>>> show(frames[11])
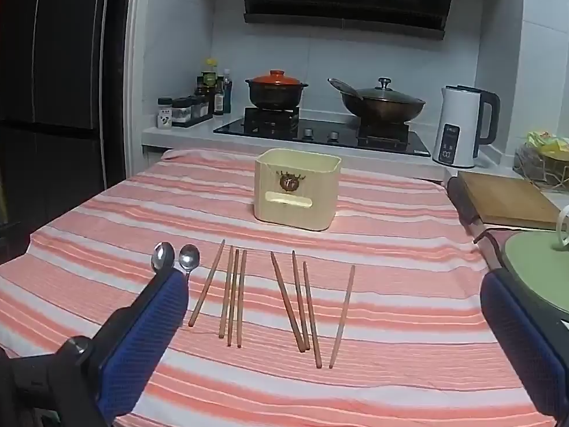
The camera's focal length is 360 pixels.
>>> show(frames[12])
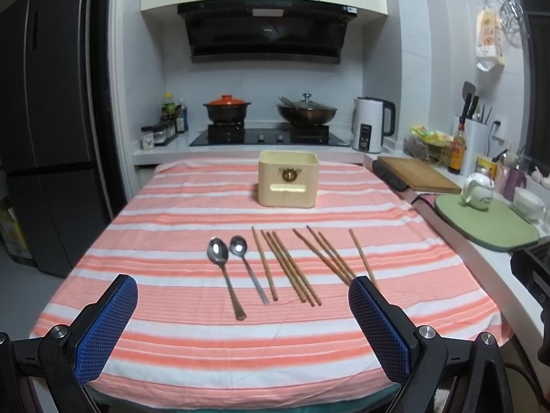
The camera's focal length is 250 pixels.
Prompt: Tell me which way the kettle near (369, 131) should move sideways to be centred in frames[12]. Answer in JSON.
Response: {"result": "left"}

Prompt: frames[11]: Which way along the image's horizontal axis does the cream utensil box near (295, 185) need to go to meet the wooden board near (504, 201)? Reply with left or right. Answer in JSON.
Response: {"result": "right"}

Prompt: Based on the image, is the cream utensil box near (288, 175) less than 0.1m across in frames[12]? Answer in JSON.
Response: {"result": false}

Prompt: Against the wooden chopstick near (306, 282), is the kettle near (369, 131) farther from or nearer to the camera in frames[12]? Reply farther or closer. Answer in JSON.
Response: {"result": "farther"}

